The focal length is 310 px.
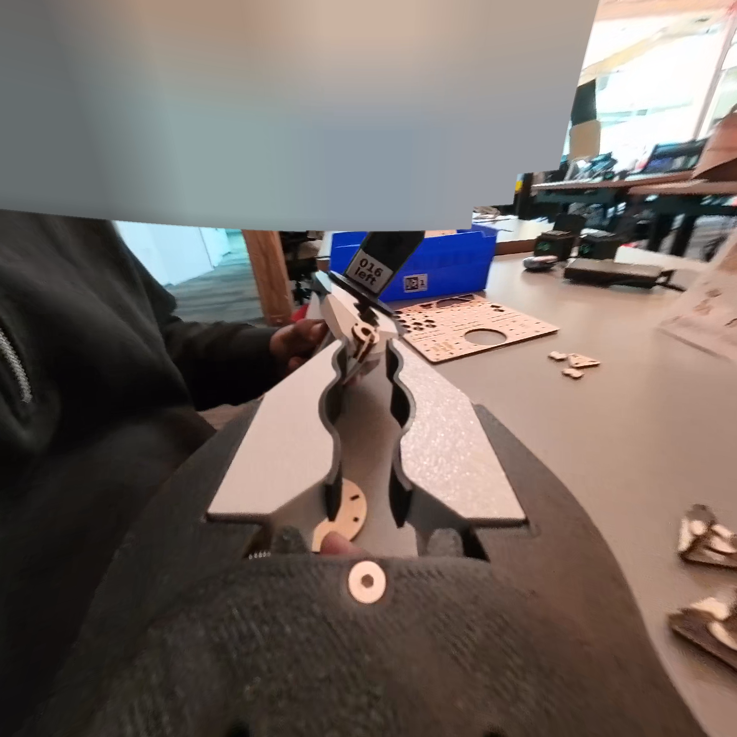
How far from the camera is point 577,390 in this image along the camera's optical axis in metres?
0.29

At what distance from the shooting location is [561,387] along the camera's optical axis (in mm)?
295

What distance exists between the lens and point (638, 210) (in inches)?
79.46

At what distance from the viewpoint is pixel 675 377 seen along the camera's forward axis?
292mm

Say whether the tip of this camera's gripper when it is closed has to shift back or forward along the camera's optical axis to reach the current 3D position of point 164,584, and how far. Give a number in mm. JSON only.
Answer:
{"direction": "back", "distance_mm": 100}

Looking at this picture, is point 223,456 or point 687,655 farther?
point 687,655

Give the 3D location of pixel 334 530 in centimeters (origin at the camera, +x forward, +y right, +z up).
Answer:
(18.8, -2.1, -9.8)

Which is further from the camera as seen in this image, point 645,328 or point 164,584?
point 645,328

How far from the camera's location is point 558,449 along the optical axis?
0.23 metres

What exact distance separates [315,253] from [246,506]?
7.974ft

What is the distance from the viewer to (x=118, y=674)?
0.04m

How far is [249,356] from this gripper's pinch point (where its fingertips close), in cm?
20.9

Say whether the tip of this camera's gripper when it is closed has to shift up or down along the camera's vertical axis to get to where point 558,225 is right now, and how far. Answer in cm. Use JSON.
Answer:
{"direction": "up", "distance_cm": 31.8}

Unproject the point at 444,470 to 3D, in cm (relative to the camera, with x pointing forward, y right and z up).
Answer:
(7.3, 1.8, -2.4)

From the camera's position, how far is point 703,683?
121 millimetres

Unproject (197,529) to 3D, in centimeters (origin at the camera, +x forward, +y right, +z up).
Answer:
(6.1, -3.4, -3.2)

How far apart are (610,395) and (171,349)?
0.44 metres

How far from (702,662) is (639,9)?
7488mm

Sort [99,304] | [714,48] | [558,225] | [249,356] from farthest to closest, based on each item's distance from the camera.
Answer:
[714,48], [558,225], [249,356], [99,304]

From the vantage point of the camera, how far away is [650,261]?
2.073 ft

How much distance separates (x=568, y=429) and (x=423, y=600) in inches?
9.83

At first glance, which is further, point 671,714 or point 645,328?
point 645,328

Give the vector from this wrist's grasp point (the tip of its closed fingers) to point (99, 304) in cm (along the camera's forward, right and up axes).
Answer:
(5.9, -18.3, 2.9)

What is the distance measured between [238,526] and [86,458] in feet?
0.60

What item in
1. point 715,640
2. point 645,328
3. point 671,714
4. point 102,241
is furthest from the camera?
point 645,328

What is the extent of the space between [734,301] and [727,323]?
0.076ft

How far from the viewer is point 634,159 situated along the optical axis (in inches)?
170.33
